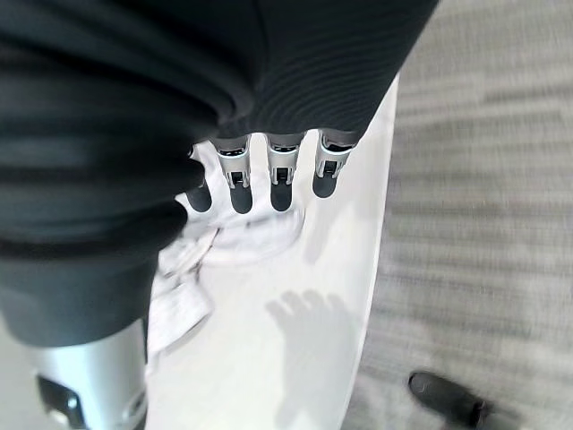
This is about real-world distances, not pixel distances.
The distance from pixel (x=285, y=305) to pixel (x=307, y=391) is 9 centimetres.
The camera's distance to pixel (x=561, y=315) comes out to 57 centimetres.
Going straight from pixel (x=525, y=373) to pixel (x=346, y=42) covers 78 centimetres.
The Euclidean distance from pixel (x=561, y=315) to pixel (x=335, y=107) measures 78 centimetres.
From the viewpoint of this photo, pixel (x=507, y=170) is 63 centimetres away.
